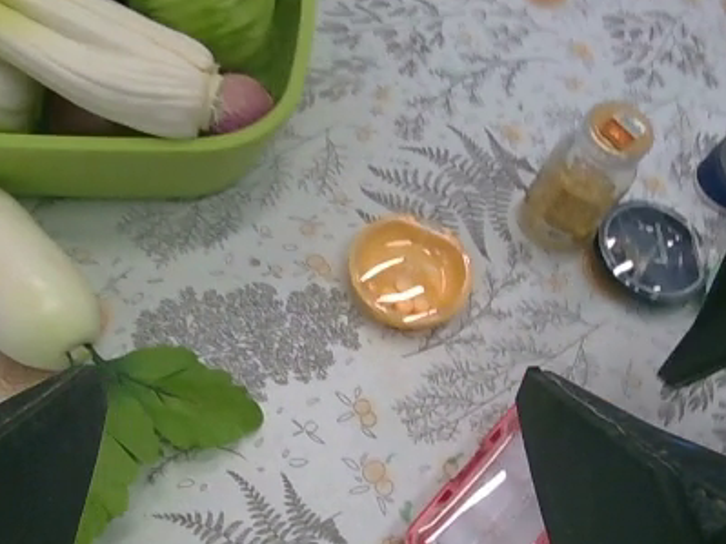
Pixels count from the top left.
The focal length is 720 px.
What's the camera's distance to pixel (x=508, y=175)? approximately 50.1 centimetres
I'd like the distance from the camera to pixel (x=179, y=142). approximately 36.4 centimetres
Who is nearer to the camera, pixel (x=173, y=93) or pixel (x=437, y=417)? pixel (x=173, y=93)
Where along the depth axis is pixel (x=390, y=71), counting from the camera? approximately 52.9 centimetres
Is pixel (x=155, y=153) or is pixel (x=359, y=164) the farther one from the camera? pixel (x=359, y=164)
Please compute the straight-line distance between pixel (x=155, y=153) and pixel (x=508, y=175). approximately 24.8 centimetres
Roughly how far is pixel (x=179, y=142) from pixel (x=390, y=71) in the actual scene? approximately 21.6 centimetres
